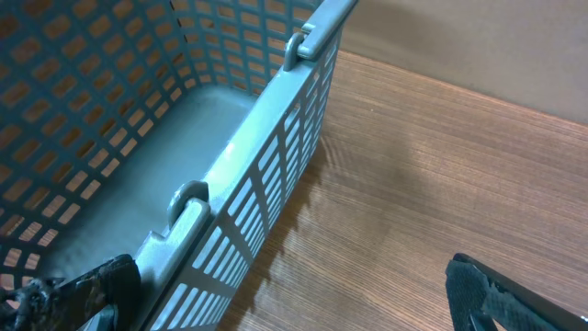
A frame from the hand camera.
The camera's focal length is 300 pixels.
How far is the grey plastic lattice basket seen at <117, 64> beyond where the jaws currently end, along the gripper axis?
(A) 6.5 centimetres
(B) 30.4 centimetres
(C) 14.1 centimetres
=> B
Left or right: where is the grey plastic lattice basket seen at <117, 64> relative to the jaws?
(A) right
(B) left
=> B
